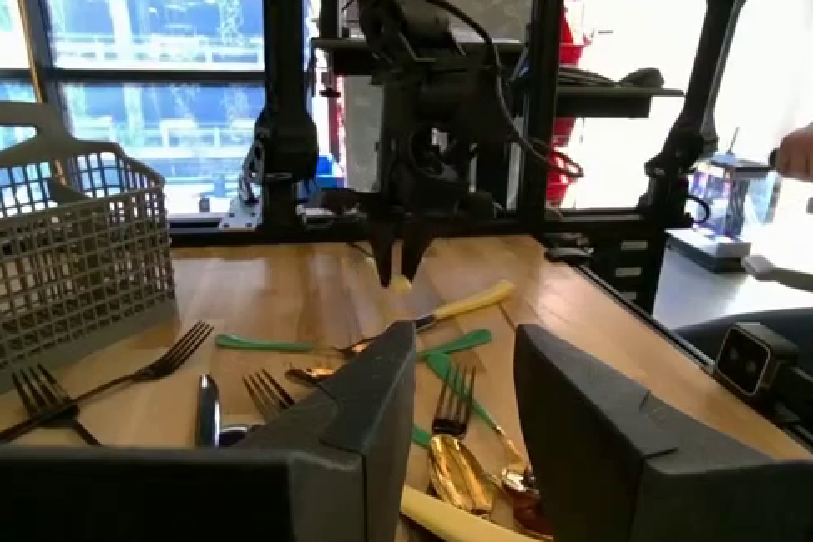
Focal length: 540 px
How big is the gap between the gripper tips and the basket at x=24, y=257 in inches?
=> About 16.9 in.
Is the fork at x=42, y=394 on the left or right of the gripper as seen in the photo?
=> Pretty sure it's left.
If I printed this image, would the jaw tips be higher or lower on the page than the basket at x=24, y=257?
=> In the image, the jaw tips appear lower than the basket at x=24, y=257.
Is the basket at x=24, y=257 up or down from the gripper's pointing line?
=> Go down.
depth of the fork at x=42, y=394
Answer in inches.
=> 16.0 in or so.
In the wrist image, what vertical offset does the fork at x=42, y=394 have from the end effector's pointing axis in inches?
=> Moving 7.2 in down aligns it.
